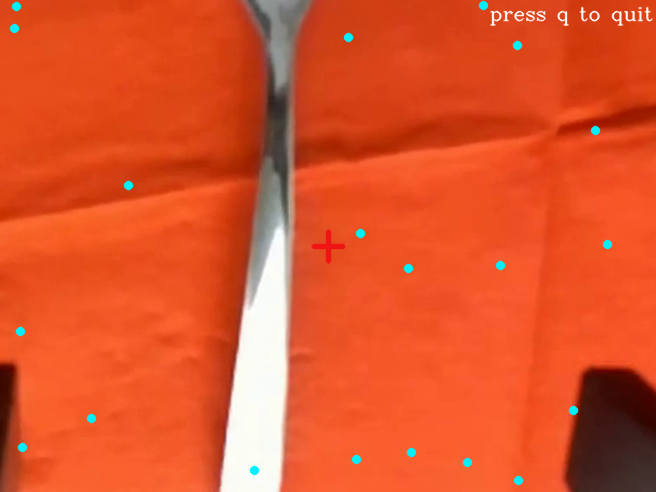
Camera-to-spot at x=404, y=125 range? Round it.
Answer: About 18 centimeters.
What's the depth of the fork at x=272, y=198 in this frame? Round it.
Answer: About 18 centimeters.
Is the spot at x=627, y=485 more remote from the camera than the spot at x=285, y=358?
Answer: No.
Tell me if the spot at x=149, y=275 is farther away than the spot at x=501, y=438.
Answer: No.
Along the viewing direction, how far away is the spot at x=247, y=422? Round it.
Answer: About 20 centimeters.
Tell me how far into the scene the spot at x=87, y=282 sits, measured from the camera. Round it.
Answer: About 18 centimeters.
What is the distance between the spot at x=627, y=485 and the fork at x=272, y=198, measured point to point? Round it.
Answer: About 7 centimeters.
